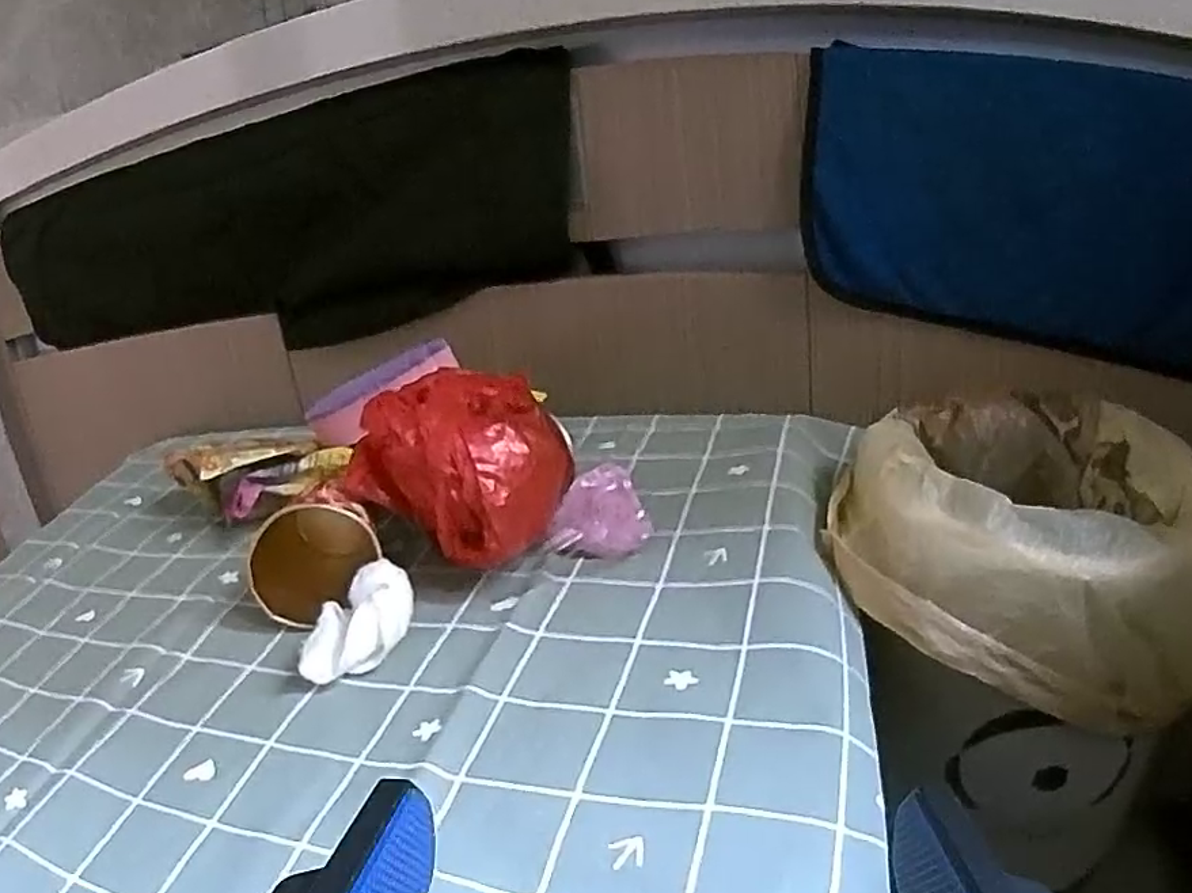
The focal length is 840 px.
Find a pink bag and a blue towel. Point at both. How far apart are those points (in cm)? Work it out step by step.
Pink bag: at (604, 513), depth ≈ 43.5 cm
Blue towel: at (1052, 225), depth ≈ 47.7 cm
Difference in the image plane ≈ 35.0 cm
Depth difference = 47.7 − 43.5 = 4.2 cm
Total distance = √(difference in the image plane² + depth difference²) = √(35.0² + 4.2²) = 35.3 cm
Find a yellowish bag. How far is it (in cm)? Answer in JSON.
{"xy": [1039, 538], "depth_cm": 38.1}
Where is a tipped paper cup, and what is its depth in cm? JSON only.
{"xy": [312, 558], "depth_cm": 39.4}
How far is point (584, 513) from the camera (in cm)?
43.5
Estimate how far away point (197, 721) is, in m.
0.341
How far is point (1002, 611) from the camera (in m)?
0.383
